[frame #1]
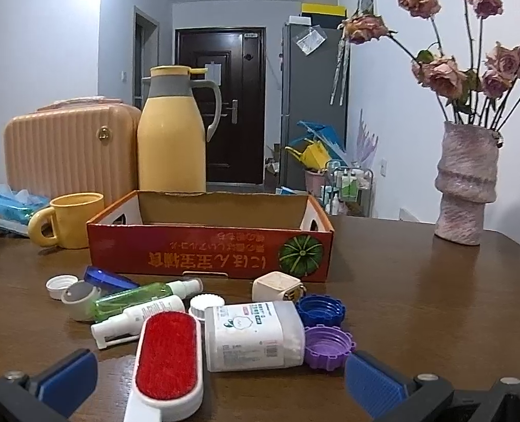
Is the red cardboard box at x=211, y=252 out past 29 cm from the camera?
Yes
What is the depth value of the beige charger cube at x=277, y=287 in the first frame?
Approximately 40.6 cm
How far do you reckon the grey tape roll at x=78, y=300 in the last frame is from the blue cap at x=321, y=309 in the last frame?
Approximately 26.9 cm
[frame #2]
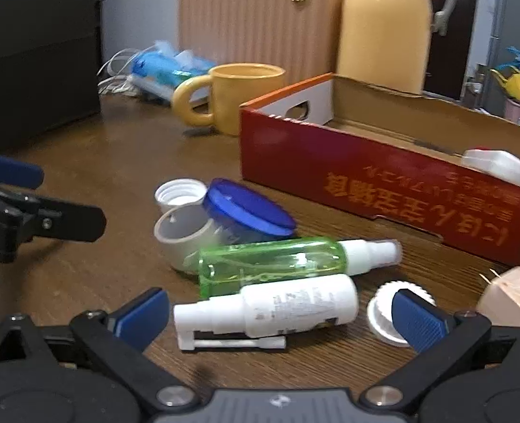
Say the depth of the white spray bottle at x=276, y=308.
Approximately 17.3 cm
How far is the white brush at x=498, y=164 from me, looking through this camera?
Approximately 17.2 cm
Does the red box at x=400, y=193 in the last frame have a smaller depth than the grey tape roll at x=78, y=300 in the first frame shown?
Yes
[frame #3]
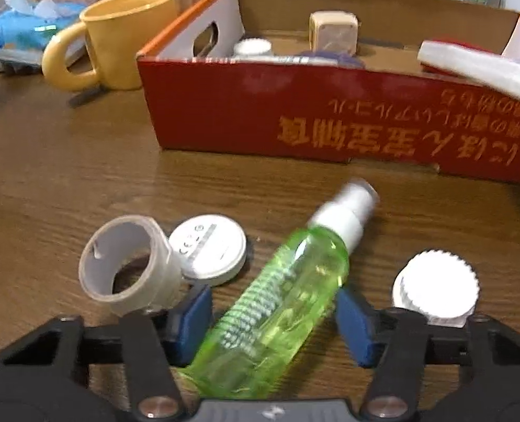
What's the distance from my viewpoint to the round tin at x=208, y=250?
Approximately 18.9 cm
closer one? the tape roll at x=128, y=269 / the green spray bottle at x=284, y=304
The green spray bottle
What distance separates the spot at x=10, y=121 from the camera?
Approximately 32.5 cm
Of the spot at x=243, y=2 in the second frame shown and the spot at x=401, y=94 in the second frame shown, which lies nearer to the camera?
The spot at x=401, y=94 in the second frame shown
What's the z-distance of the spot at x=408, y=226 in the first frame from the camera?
Approximately 79.9 cm
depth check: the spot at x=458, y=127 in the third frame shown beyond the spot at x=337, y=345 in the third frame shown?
Yes
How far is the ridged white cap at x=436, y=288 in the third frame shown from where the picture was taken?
Approximately 15.7 cm
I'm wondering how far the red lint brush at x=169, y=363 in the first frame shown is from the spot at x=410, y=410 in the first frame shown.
Approximately 23.6 cm
